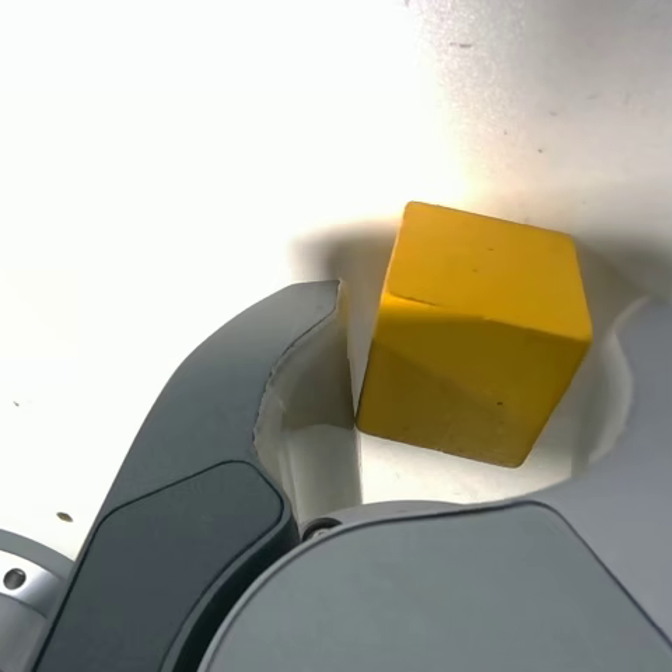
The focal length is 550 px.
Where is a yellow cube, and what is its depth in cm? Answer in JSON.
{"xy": [482, 336], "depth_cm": 10.4}
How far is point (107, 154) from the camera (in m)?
0.140
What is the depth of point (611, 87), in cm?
10.7
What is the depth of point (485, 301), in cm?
10.5
